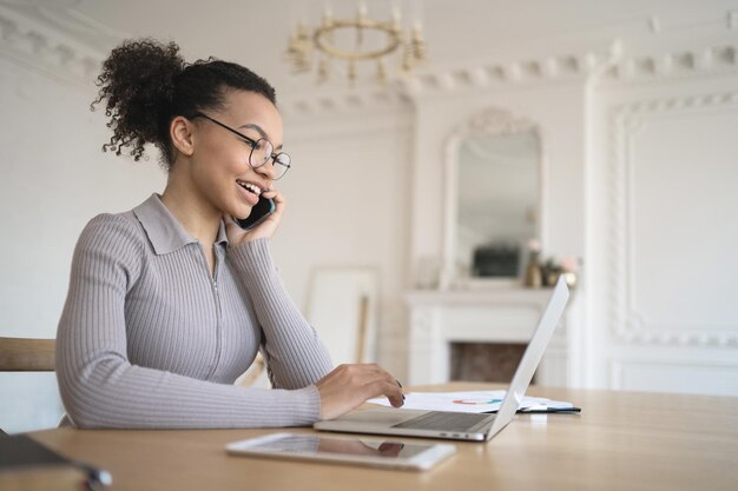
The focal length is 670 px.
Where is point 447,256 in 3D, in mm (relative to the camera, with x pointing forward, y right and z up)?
(5109, 600, -81)

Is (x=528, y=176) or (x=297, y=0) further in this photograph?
(x=528, y=176)

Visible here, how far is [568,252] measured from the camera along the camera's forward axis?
474 centimetres

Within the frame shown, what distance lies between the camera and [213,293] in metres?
1.21

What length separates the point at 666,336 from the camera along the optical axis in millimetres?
4516

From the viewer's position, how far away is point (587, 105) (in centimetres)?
491

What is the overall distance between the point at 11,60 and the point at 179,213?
3.50 metres

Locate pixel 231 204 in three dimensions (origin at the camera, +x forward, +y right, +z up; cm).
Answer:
(129, -26, 8)

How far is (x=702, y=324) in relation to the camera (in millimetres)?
4434

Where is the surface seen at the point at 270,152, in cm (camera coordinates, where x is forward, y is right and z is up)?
(129, -19, 18)

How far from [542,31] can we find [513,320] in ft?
6.66

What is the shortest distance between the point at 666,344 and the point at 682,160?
1.28 m

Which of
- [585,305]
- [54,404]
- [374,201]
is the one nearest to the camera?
[54,404]

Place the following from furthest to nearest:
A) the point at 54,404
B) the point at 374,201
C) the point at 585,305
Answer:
the point at 374,201 > the point at 585,305 > the point at 54,404

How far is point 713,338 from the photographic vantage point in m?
4.38

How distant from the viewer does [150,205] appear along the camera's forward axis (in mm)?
1221

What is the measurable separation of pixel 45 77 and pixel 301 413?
3.97 metres

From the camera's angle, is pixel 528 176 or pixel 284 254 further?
pixel 284 254

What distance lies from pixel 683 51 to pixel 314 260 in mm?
3255

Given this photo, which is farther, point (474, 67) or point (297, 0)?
point (474, 67)

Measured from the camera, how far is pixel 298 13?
421 cm

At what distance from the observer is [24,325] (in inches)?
157

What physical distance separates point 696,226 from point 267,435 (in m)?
4.42
